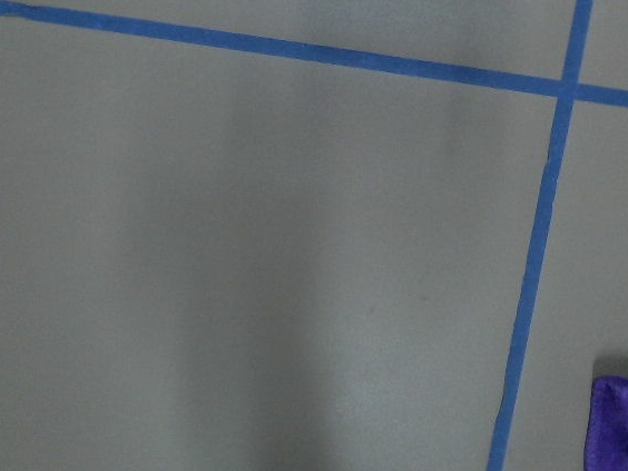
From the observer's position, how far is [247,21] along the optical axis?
313 mm

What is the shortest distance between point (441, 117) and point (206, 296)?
0.605ft

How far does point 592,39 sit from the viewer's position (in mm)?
302

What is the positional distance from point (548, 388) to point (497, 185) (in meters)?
0.132

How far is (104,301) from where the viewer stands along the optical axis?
0.334 meters

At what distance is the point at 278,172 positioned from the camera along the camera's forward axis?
1.050 ft

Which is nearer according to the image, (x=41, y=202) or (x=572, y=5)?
(x=572, y=5)

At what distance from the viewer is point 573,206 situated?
311 mm

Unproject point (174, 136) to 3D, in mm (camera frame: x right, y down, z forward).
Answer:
(-87, -62, 322)

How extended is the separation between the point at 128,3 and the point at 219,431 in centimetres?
27.6

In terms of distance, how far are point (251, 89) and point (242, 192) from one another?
0.063m

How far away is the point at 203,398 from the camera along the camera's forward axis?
0.336m

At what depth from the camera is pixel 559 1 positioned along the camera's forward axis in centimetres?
30.1

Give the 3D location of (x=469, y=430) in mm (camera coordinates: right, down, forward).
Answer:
(99, 124, 328)

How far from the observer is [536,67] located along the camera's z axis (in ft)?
1.002

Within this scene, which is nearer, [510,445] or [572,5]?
[572,5]

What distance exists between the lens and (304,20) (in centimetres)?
31.1

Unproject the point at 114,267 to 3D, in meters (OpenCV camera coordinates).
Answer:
(-0.128, 0.021, 0.332)

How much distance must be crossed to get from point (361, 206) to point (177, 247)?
0.119 metres

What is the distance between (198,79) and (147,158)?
59 millimetres
